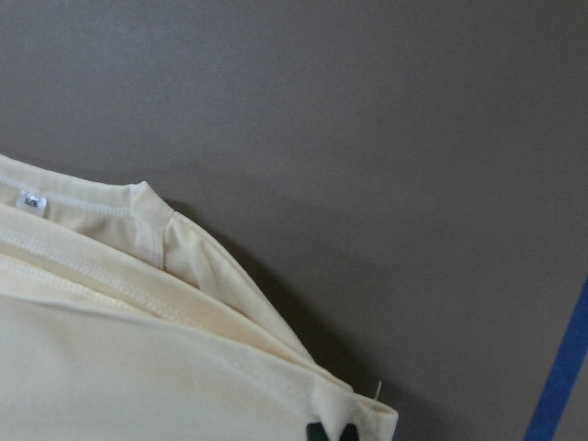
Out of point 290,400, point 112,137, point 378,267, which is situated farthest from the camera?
point 112,137

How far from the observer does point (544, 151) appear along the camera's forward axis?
18.1 cm

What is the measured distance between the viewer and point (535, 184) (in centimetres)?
18.2

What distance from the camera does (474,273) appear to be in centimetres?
18.9

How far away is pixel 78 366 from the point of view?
0.720 feet

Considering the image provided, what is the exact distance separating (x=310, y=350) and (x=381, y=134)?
109mm

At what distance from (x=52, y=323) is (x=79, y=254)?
39mm

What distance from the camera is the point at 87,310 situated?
218mm

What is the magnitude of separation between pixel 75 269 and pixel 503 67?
229 millimetres

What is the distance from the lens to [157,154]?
22.5cm

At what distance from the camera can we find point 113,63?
0.754 ft

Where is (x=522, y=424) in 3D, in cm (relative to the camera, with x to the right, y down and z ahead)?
(10.0, 9.0, 18.6)

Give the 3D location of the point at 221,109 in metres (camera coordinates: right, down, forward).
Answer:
(-0.037, -0.056, 0.216)

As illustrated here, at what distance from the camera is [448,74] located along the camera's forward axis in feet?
0.623

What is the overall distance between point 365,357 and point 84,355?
14.3 cm

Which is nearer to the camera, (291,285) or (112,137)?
(291,285)

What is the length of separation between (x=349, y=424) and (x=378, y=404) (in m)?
0.019

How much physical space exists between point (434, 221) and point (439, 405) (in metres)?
0.084

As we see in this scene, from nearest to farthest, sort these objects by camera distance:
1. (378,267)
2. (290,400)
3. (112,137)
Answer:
(290,400) → (378,267) → (112,137)

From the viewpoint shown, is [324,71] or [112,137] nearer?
[324,71]

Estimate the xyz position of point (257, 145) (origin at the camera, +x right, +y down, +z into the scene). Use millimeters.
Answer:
(-19, -37, 212)

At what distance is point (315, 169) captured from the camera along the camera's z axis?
0.673 ft

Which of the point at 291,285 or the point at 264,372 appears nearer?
the point at 264,372
